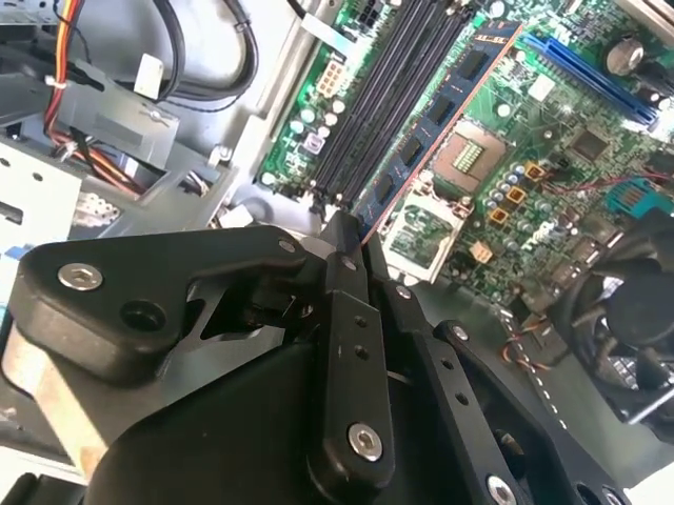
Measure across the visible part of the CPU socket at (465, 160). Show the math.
True size ≈ 3.9 cm
Edges: (451, 182), (485, 132)
Size in pixels = √((485 - 451)² + (182 - 132)²) = 60 px
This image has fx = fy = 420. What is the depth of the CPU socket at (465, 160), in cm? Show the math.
Depth = focal length × true size / size in pixels = 420 × 3.9 / 60 = 27.3 cm
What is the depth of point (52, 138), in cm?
23.4
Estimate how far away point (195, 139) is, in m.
0.287
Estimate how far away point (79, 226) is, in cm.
17.3
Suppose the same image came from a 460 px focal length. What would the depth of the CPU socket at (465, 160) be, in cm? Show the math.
Depth = focal length × true size / size in pixels = 460 × 3.9 / 60 = 29.9 cm
